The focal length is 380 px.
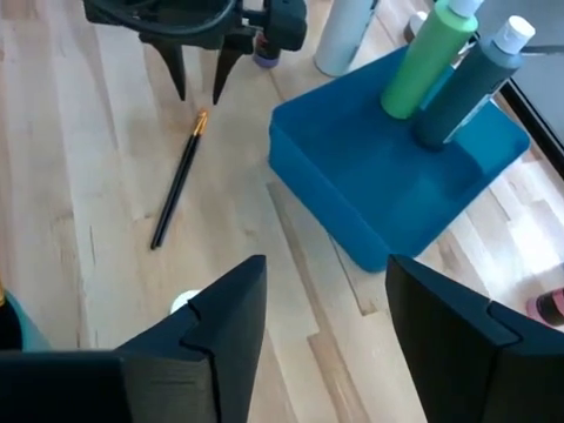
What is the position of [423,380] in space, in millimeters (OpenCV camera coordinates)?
(31, 37, 83)

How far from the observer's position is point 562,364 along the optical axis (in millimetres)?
45

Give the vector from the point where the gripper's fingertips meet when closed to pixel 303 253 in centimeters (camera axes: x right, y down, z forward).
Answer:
(0.6, 2.2, 25.8)

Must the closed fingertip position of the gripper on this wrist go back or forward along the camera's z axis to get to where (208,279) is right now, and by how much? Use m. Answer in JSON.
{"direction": "forward", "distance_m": 0.228}

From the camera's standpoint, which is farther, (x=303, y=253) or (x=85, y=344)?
(x=303, y=253)

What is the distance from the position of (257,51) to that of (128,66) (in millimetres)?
148

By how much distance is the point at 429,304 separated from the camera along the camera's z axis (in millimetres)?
79

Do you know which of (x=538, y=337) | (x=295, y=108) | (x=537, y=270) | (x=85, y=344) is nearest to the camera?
(x=538, y=337)

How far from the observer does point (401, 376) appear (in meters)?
0.33

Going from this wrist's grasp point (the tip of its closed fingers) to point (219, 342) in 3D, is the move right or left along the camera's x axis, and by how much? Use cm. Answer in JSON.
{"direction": "left", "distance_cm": 2.6}

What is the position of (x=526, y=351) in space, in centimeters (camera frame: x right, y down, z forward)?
(3.7, 2.1, 5.5)

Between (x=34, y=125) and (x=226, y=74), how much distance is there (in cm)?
18.8

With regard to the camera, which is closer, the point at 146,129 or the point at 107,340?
the point at 107,340

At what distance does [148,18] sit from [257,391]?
310 millimetres

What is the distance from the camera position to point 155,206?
35.8cm

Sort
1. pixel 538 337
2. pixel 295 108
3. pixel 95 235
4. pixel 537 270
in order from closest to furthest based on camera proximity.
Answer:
pixel 538 337 < pixel 95 235 < pixel 295 108 < pixel 537 270

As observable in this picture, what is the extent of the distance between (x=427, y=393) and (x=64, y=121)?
0.41m

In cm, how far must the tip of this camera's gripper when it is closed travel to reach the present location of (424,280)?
2.9

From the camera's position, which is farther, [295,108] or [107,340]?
[295,108]

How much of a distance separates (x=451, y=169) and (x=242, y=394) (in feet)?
1.47

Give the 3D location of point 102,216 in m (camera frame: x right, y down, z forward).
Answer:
(-0.158, 0.005, 0.343)

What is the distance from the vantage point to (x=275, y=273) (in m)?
0.35

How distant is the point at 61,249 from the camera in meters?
0.32

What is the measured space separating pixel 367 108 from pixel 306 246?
0.21m

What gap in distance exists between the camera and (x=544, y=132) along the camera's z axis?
0.51 meters

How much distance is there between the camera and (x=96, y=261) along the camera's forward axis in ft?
1.06

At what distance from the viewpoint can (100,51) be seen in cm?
43.0
